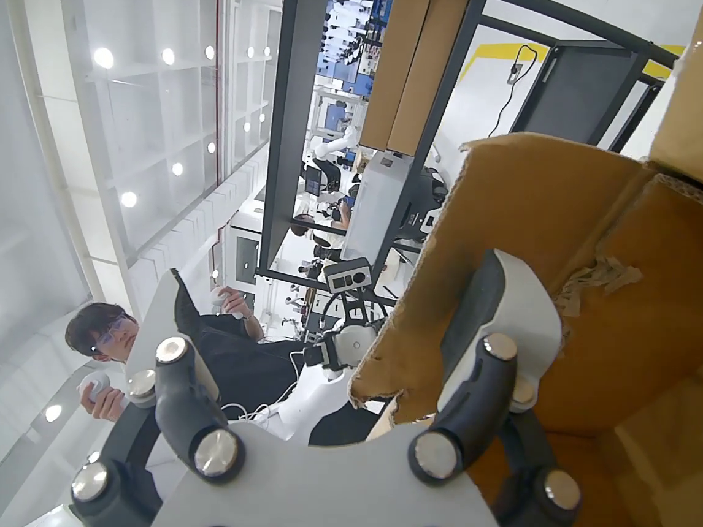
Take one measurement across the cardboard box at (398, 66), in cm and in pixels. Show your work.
Real span ≈ 6.0 cm
Endpoints: (379, 62), (409, 69)
Span in pixels = √((409 - 379)² + (69 - 62)²) = 31 px
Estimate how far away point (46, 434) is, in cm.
333.0
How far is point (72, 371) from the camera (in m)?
3.777
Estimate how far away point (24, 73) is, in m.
2.709
